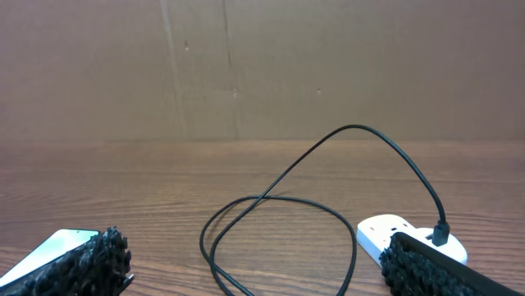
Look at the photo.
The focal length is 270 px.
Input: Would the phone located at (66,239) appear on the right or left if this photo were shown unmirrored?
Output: left
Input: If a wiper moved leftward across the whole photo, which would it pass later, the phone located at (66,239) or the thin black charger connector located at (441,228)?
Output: the phone
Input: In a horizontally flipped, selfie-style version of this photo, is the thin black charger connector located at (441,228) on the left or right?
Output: left
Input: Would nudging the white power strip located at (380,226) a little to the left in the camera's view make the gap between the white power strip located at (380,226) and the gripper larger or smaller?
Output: smaller
